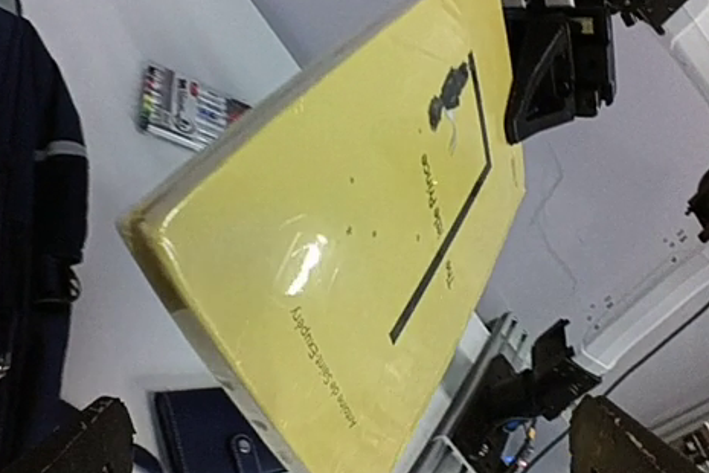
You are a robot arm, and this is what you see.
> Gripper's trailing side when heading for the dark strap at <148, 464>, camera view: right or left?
right
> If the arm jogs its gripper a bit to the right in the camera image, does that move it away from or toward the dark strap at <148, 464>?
away from
